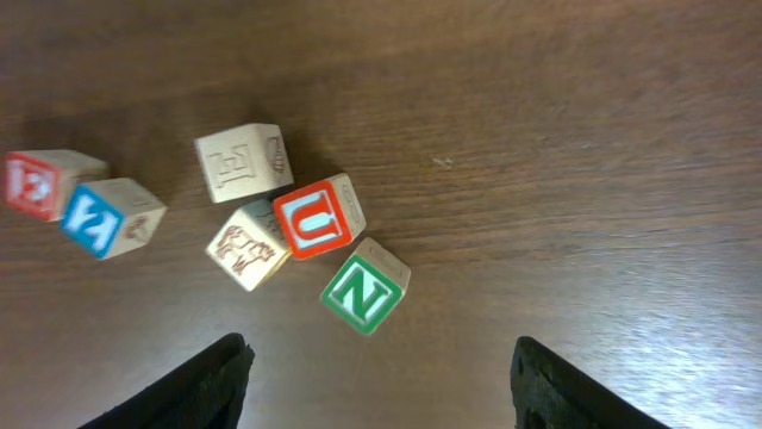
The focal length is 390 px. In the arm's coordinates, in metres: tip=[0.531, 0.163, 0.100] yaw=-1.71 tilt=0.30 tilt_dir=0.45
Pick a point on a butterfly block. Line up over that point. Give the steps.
Butterfly block: pixel (114, 212)
Where the gripper would land: (414, 244)
Offset right in the image ≈ -0.147 m
Offset up in the image ≈ 0.017 m
Image right, in the arm's axes = (cos(yaw), sin(yaw)) = (cos(-1.71), sin(-1.71)) = (-0.139, -0.990)
Image up, in the arm's axes = (-sin(yaw), cos(yaw)) = (0.990, -0.139)
Move = offset right · image right + offset up · image up = -0.147 · (-0.139, -0.990) + 0.017 · (0.990, -0.139) = (0.037, 0.143) m
Target = tip + move = (0.531, 0.163) + (0.037, 0.143) = (0.568, 0.306) m
Distance to move = √(0.037² + 0.143²) = 0.148 m
Lined up before the move (within 0.02 m)? 0.148 ≥ 0.02, so no
